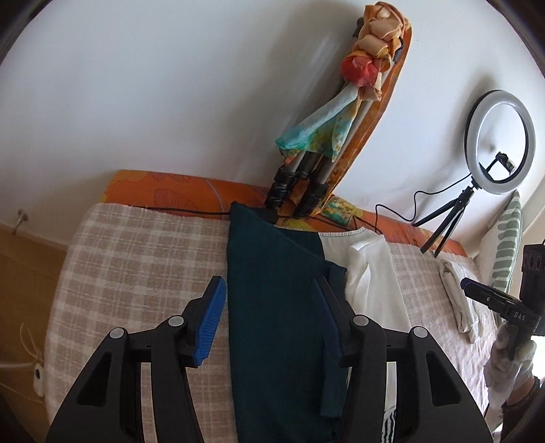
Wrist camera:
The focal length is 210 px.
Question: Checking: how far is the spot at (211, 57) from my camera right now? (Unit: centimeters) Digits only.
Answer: 17.2

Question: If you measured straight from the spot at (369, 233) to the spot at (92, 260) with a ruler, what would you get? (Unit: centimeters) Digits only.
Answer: 39.5

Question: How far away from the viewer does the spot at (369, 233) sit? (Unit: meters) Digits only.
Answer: 0.325

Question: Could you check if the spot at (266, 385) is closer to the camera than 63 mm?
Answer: no

